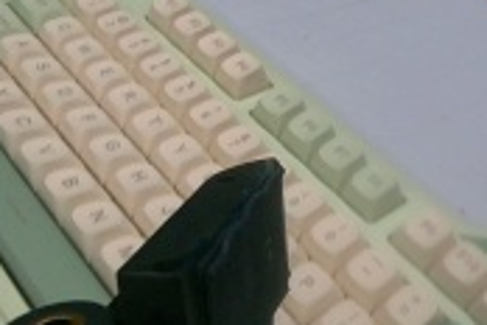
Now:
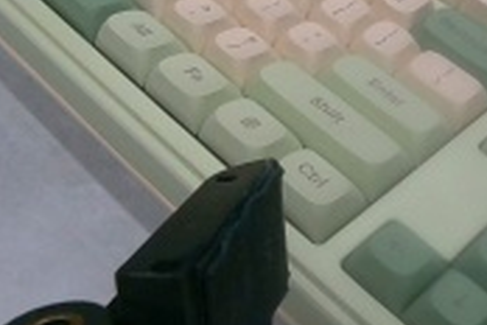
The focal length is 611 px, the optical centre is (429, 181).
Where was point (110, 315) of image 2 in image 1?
on the gripper
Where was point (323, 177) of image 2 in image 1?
out of view
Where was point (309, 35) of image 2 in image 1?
out of view
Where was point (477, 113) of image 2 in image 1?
out of view
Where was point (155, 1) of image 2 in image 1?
hidden
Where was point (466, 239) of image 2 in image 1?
out of view
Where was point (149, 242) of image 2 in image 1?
on the gripper
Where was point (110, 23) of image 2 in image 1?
out of view
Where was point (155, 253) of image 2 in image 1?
on the gripper
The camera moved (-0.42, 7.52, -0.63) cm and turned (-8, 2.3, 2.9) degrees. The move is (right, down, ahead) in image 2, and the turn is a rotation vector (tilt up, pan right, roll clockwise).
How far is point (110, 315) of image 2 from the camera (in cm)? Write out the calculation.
Match in image 1: it moves with the camera, so can't triangulate
Estimated depth ≈ 6.9 cm
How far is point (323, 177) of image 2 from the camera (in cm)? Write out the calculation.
Match in image 1: out of view, so can't triangulate
Estimated depth ≈ 15.3 cm
